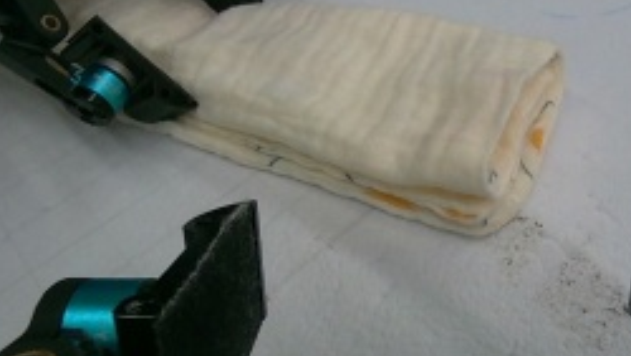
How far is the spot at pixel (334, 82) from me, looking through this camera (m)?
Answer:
0.175 m
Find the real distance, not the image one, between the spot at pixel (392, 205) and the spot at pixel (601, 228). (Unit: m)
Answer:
0.062 m
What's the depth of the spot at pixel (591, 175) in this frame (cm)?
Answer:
16.3 cm
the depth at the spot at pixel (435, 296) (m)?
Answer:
0.147 m
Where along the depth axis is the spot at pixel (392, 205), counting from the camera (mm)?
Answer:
164 mm
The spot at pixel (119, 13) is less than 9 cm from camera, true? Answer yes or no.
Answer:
No
